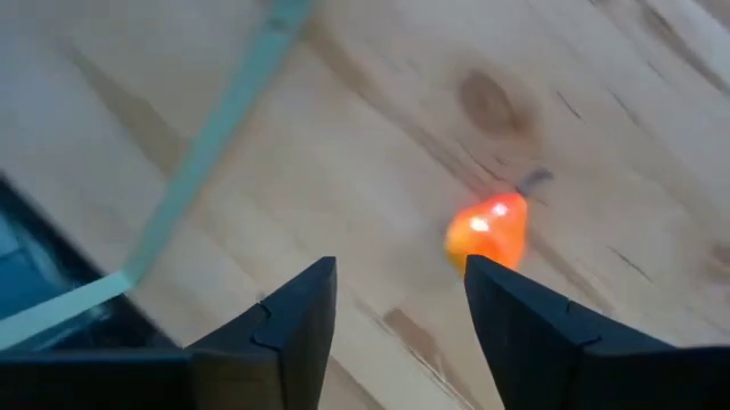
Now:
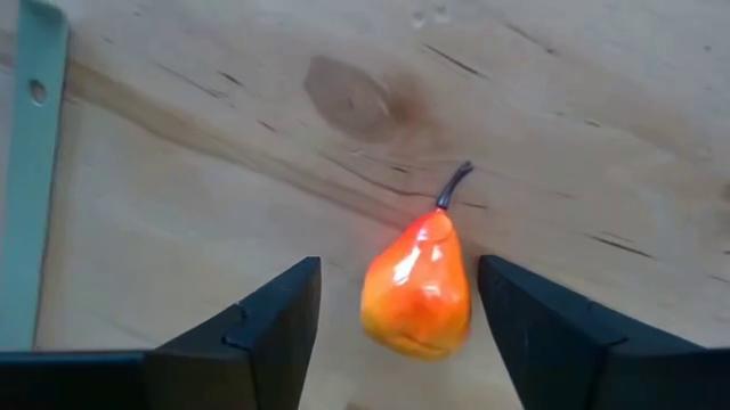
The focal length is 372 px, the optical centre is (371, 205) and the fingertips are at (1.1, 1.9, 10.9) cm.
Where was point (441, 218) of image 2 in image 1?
[518, 200]
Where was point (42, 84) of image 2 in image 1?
[285, 22]
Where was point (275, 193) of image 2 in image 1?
[407, 148]
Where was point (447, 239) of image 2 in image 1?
[518, 214]
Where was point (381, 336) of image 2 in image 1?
[458, 257]
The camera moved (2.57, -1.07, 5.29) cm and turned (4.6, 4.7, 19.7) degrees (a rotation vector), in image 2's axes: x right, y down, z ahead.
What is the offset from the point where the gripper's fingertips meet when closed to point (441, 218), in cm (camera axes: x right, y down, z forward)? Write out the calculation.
Same point in image 1: (518, 200)
Lens distortion: small
Without the rotation = (518, 200) rotated by (-4.6, -4.7, -19.7) degrees = (479, 186)
Parallax in x = 479 - 441 = 38 px
Pixels from centre = 479 - 371 = 108 px
Depth = (focal length * move right - pixels from centre * move ahead) / parallax = (372 * 2.57 - 108 * 5.29) / 38 = (956.04 - 571.32) / 38 = 384.72 / 38 = 10.1 cm
Right of the camera = (x - centre x) * depth / focal length = (441 - 371) * 10.1 / 372 = 1.9 cm
Down from the camera = (y - centre y) * depth / focal length = (218 - 205) * 10.1 / 372 = 0.4 cm
From the fingertips = (right, down, depth) - fingertips = (1.9, 0.4, 10.1) - (1.1, 1.9, 10.9) = (0.8, -1.5, -0.8) cm
Between the fingers? maybe
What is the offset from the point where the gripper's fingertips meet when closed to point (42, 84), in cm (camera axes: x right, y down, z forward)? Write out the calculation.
Same point in image 1: (285, 22)
Lens distortion: small
Without the rotation = (285, 22) rotated by (-4.6, -4.7, -19.7) degrees = (204, 97)
Parallax in x = 204 - 42 = 162 px
Pixels from centre = 204 - 371 = -167 px
Depth = (focal length * move right - pixels from centre * move ahead) / parallax = (372 * 2.57 - (-167) * 5.29) / 162 = (956.04 - (-883.43)) / 162 = 1839.47 / 162 = 11.4 cm
Right of the camera = (x - centre x) * depth / focal length = (42 - 371) * 11.4 / 372 = -10.1 cm
Down from the camera = (y - centre y) * depth / focal length = (84 - 205) * 11.4 / 372 = -3.7 cm
From the fingertips = (right, down, depth) - fingertips = (-10.1, -3.7, 11.4) - (1.1, 1.9, 10.9) = (-11.2, -5.6, 0.5) cm
Between the fingers? no
